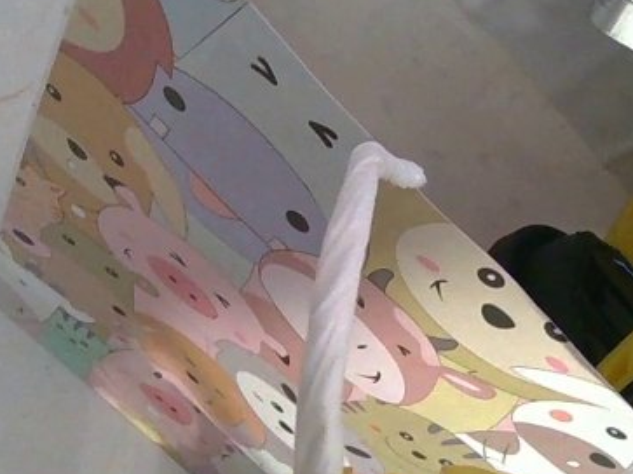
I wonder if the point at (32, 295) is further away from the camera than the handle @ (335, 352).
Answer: yes
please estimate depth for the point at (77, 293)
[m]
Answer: 0.279 m
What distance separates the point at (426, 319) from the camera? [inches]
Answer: 6.1 in
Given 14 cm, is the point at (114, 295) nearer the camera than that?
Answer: no
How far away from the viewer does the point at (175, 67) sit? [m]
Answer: 0.151 m
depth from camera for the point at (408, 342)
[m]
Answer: 0.165 m
